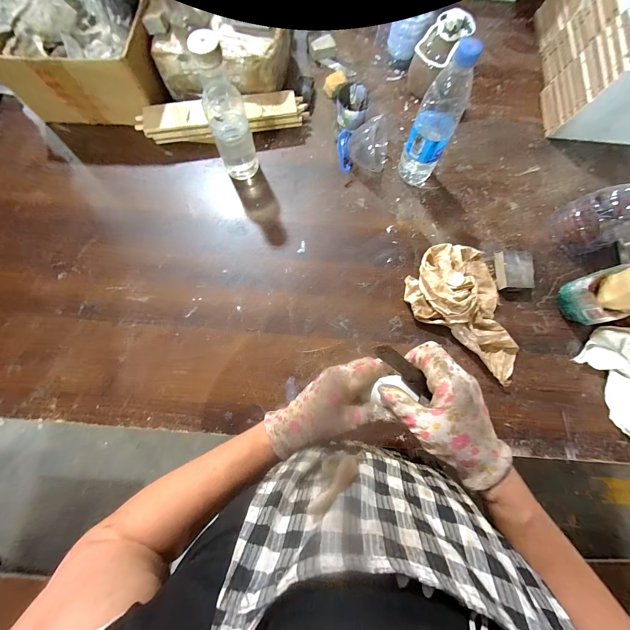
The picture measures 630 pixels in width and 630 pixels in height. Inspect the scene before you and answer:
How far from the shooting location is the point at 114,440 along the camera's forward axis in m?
1.152

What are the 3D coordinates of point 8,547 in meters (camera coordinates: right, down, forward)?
(-1.188, 0.901, 1.050)

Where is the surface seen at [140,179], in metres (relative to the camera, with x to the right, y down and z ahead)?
(-0.339, -0.263, 0.526)

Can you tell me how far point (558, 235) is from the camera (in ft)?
1.670

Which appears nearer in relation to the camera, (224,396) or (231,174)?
(224,396)

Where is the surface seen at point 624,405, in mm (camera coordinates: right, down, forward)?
(509, 149, 445)

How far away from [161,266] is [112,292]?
9.3 centimetres

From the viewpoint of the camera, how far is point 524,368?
18.51 inches

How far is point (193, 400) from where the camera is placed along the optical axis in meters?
0.445

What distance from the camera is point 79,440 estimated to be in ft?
3.625

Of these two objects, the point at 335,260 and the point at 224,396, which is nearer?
the point at 224,396

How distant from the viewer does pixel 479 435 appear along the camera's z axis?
0.236 meters

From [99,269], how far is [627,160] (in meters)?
1.064

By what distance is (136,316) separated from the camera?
47.2 cm

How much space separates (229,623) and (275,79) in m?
0.709

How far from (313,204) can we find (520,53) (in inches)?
23.77

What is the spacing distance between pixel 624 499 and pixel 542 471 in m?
0.317

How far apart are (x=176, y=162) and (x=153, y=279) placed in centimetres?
25.0

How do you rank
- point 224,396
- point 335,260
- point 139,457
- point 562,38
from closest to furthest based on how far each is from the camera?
1. point 224,396
2. point 335,260
3. point 562,38
4. point 139,457

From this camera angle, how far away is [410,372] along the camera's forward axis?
10.71 inches

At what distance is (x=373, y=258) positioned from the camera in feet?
1.658

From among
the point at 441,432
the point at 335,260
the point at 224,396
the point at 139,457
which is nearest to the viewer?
the point at 441,432
